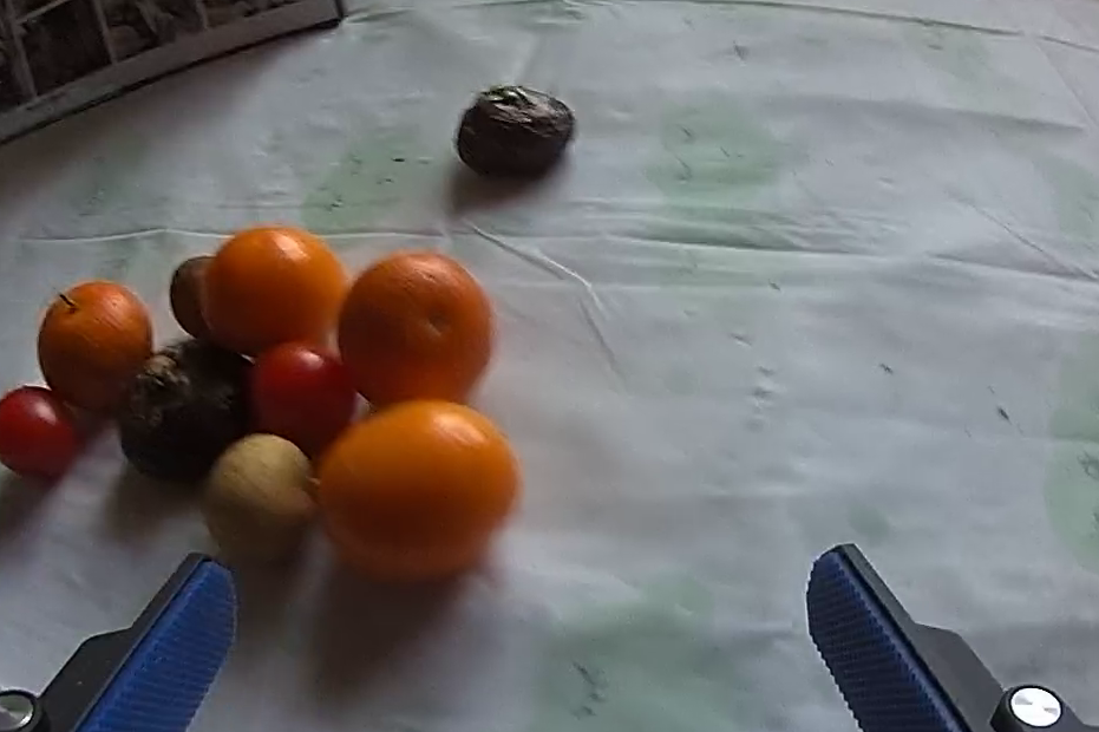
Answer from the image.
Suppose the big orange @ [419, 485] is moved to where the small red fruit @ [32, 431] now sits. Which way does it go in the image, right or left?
left

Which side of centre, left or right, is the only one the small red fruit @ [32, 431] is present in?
left

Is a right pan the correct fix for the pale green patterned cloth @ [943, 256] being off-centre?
yes

